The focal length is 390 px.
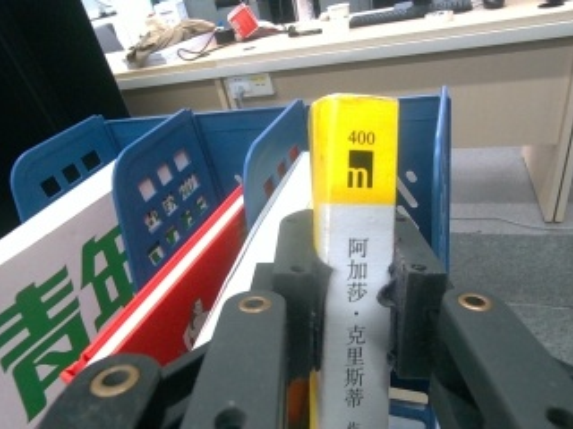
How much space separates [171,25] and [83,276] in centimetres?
178.4

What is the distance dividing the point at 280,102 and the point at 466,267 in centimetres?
90.0

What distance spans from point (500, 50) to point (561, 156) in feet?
1.422

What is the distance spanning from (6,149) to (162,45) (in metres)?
0.716

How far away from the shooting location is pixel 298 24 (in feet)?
5.227

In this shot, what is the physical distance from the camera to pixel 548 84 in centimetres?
115.8

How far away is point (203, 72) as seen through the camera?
1475 mm

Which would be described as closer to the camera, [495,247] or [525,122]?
[525,122]

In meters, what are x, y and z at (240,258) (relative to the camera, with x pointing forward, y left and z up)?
(0.164, 0.019, -0.018)

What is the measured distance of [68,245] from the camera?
0.629 feet

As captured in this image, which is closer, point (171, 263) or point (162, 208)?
point (171, 263)

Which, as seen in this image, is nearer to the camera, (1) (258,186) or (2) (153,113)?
(1) (258,186)

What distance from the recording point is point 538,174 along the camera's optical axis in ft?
4.969

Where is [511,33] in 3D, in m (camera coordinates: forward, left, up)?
(1.095, -0.657, 0.531)

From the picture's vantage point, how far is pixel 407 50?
3.961ft

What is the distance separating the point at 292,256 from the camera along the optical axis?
0.085 m

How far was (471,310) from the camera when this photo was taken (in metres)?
0.068
